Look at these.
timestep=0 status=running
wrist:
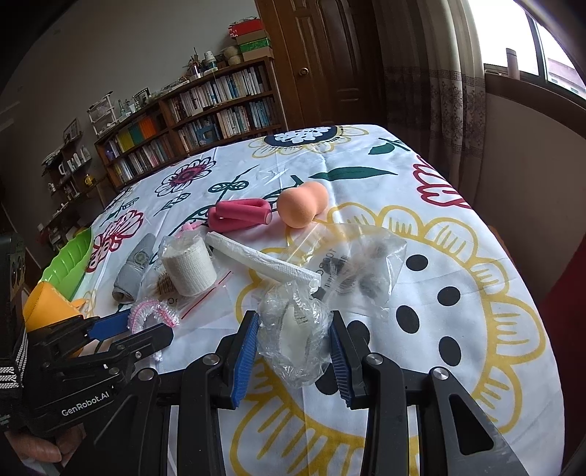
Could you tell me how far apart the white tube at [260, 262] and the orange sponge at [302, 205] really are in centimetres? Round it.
6 centimeters
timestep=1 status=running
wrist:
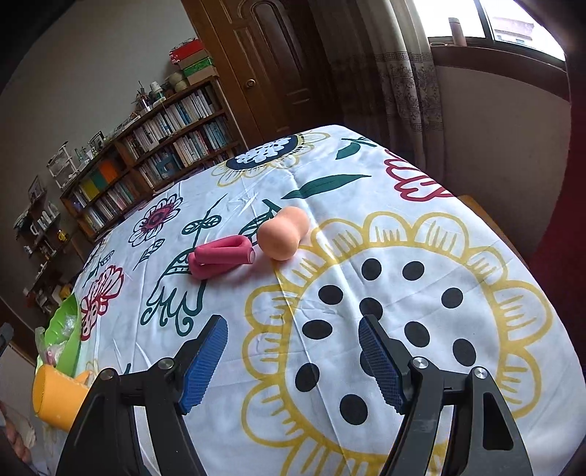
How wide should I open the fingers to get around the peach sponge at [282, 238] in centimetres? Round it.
That'd be about 3 centimeters.
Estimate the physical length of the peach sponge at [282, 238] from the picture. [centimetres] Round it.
5 centimeters or so.
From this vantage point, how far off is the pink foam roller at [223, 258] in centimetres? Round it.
I'd estimate 20 centimeters.
